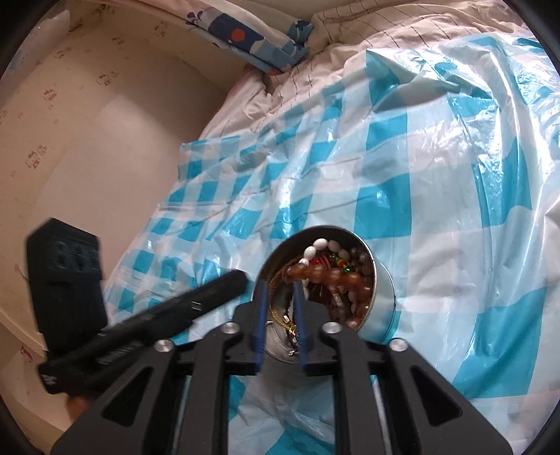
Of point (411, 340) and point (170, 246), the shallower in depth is point (411, 340).
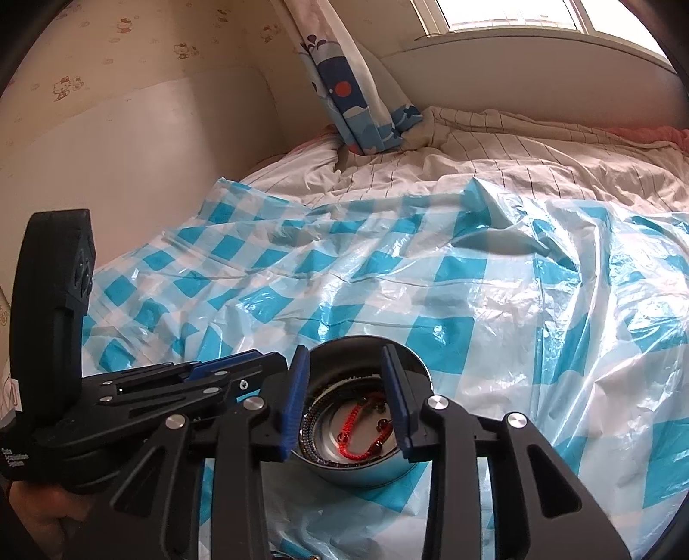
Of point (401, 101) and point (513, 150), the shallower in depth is point (513, 150).
